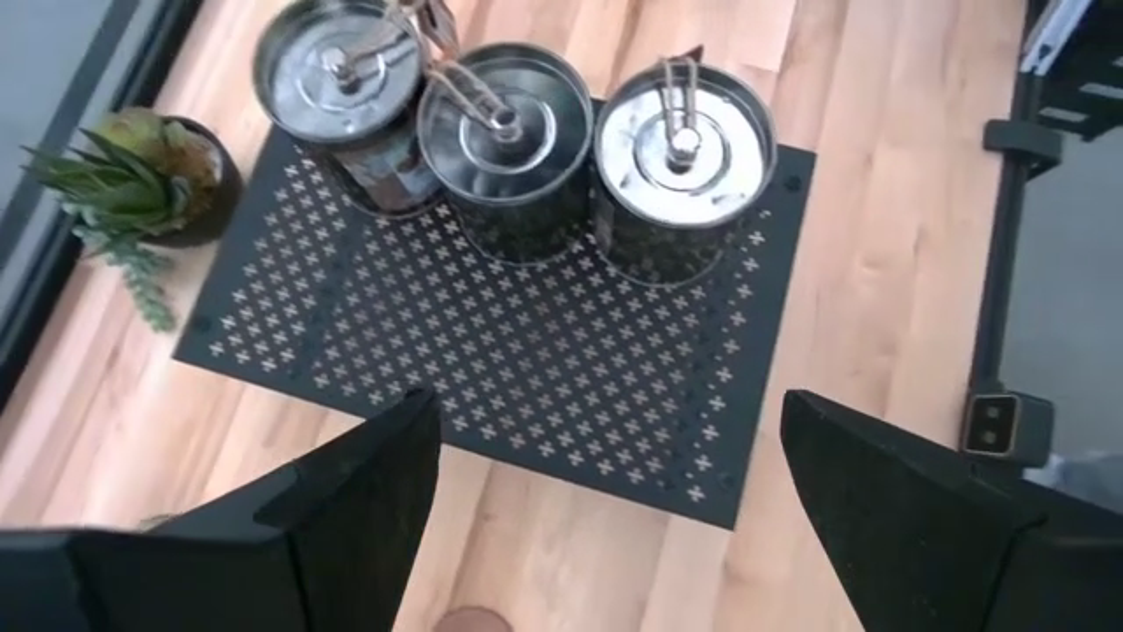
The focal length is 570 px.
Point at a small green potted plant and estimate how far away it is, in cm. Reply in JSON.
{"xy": [146, 186], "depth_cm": 38.6}
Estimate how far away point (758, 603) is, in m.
0.408
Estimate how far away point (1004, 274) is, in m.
0.451
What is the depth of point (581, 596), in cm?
41.2
